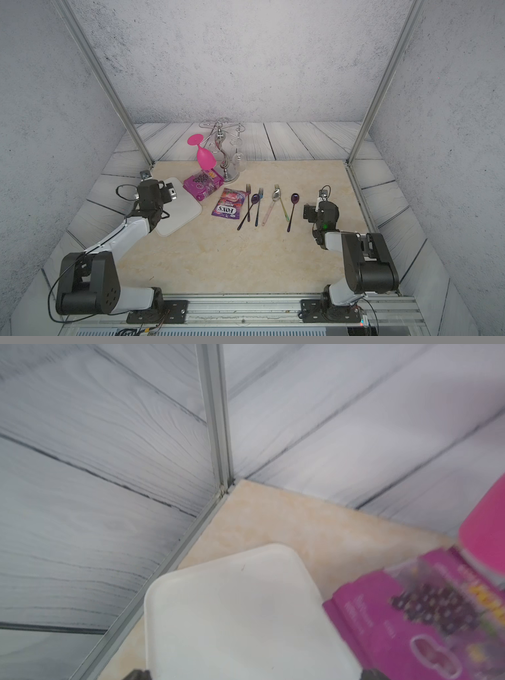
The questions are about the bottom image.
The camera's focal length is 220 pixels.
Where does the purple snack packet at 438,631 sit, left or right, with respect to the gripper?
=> right
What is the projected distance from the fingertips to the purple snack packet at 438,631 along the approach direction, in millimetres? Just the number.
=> 80
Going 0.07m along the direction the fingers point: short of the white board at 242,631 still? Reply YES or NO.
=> YES
